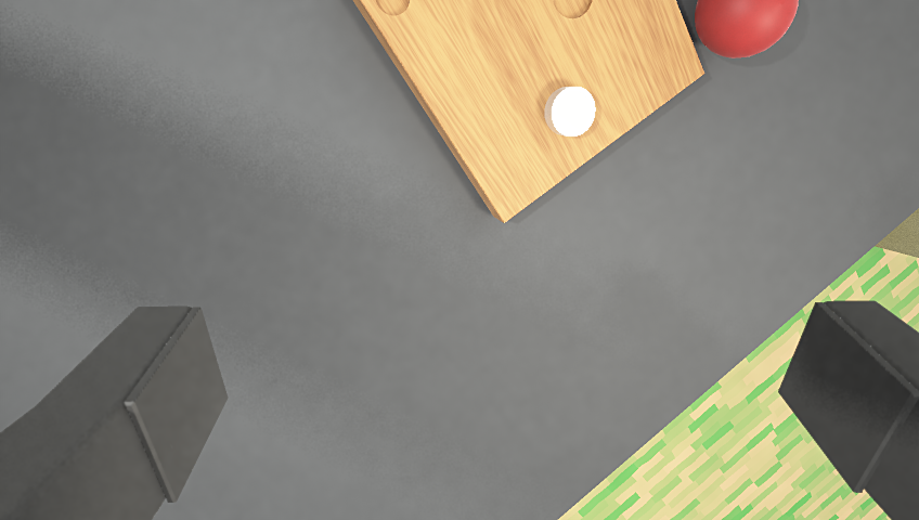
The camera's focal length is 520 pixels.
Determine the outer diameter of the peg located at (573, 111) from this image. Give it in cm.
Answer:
About 3 centimetres
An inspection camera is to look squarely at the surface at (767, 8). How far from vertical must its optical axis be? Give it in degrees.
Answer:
About 19 degrees
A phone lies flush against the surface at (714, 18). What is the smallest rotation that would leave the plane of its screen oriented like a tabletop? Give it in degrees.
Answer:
About 78 degrees
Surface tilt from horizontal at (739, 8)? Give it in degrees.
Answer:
About 49 degrees
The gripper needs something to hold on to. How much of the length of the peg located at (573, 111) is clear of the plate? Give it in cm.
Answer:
About 1 centimetre
